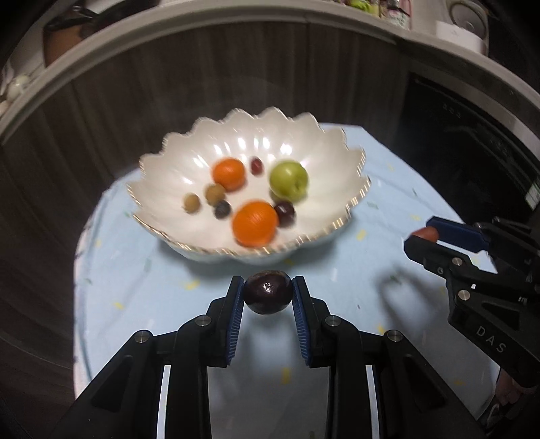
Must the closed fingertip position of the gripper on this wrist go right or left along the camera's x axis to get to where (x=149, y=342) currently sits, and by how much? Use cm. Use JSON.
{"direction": "left", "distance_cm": 4.3}

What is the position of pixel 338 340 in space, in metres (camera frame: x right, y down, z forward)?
(0.025, 0.039, 0.063)

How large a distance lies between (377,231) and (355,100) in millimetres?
547

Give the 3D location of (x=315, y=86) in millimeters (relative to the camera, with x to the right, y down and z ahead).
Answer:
(134, -402, 472)

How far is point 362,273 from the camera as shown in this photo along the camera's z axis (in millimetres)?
193

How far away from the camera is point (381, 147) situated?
0.335 meters

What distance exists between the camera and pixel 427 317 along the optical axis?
5.87 inches

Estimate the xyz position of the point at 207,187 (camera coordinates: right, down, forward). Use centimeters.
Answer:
(-7.4, -5.2, 24.5)

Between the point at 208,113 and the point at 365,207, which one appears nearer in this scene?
the point at 365,207

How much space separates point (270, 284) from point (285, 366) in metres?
0.091

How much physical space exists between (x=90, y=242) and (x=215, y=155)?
0.785 feet

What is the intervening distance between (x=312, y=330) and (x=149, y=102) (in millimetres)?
535

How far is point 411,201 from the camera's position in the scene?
0.814 ft

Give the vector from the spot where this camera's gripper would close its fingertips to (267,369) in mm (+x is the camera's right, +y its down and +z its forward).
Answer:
(1, 78, 10)

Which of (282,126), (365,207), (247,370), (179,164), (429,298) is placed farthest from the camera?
(282,126)

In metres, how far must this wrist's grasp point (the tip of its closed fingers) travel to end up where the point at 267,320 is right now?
0.059

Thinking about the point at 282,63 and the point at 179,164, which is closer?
the point at 179,164

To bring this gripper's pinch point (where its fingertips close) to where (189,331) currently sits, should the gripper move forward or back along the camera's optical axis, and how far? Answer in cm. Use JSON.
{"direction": "back", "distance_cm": 6.3}

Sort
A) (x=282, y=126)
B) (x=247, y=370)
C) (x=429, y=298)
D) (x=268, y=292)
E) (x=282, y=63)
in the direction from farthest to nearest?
(x=282, y=63)
(x=282, y=126)
(x=429, y=298)
(x=247, y=370)
(x=268, y=292)

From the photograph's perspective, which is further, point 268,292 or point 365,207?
point 365,207

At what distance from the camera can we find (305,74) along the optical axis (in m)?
0.438

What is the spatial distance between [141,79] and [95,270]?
413 millimetres

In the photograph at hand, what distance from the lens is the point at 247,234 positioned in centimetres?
18.9

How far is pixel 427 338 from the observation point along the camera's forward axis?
0.135 meters

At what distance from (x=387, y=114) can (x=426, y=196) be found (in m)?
0.563

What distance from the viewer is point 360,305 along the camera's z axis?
171mm

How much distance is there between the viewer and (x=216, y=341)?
6.8 centimetres
